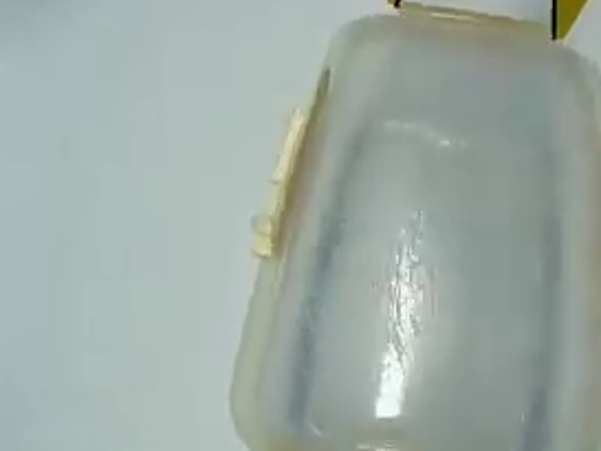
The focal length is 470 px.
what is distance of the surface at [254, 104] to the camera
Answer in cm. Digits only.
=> 26.6
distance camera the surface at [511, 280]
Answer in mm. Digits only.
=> 191
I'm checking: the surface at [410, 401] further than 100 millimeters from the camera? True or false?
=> True
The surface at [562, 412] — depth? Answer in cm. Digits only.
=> 16.0
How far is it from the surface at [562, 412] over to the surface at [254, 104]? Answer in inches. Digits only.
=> 8.9
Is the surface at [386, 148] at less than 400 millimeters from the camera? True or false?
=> True
